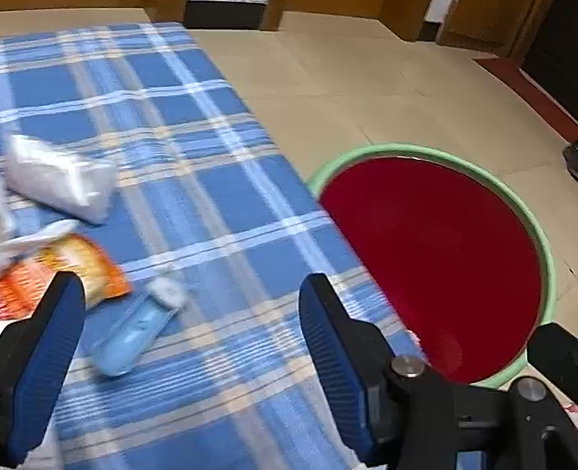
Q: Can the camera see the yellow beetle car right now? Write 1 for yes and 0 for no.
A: 0
Q: Where in the image do you see the blue plaid-clothed worktop, and how far from the camera (in mm)?
A: (174, 152), 291 millimetres
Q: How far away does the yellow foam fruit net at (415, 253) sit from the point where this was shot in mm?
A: I don't see the yellow foam fruit net anywhere in the frame.
Q: Find out if the spot at (65, 214) is farther than 300 millimetres from the camera
Write 1 for yes and 0 for no.
A: 0
